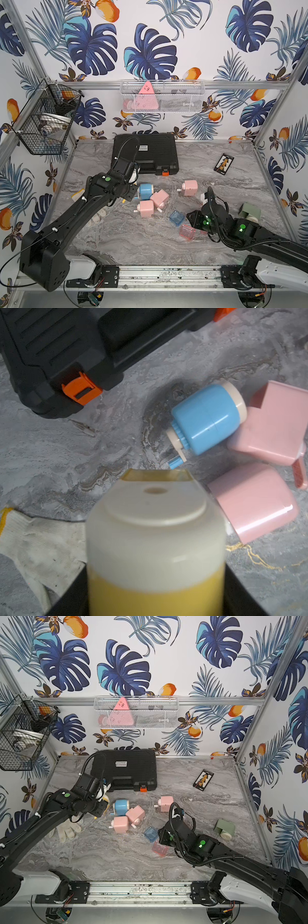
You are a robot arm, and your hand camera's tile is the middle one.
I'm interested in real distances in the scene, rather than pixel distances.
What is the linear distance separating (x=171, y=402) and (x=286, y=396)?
13.9 cm

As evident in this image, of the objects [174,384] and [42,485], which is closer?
[174,384]

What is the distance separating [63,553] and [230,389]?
1.036 ft

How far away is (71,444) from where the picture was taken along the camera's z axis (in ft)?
0.933

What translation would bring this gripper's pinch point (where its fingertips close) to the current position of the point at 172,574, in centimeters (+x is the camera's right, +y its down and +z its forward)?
(0.3, -1.6, -4.8)

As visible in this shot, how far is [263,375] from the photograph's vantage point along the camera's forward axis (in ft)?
0.751

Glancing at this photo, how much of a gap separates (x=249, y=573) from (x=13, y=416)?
438 millimetres

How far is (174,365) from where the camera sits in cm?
25.1

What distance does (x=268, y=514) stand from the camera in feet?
0.529

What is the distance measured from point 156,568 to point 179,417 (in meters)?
0.145

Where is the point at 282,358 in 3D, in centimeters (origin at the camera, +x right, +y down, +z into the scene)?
(17.6, -13.2, 22.4)

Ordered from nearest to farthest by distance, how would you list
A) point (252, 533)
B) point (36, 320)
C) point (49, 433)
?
point (252, 533) < point (36, 320) < point (49, 433)

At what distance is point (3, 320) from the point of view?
0.700 feet

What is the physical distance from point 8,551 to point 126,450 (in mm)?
255

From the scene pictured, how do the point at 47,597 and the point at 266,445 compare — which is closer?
the point at 266,445

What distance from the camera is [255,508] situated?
0.163 metres

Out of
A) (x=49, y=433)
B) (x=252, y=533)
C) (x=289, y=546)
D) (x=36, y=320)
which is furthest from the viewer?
(x=49, y=433)

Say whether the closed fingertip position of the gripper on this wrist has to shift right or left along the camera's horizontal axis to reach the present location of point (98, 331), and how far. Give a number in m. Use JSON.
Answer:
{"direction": "left", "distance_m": 0.067}

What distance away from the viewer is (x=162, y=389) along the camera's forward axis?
0.838 ft

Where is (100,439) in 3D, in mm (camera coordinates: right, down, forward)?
(-85, -35, 275)

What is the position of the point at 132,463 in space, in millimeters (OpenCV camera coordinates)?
(-33, 1, 266)

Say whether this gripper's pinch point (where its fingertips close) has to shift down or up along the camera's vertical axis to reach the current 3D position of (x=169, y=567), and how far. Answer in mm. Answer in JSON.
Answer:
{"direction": "up", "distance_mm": 18}

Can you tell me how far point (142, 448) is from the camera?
0.861 ft

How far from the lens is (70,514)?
285 mm

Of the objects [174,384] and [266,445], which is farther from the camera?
[174,384]

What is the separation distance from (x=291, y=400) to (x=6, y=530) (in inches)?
17.22

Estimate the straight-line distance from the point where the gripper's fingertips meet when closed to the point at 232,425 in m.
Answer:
0.131
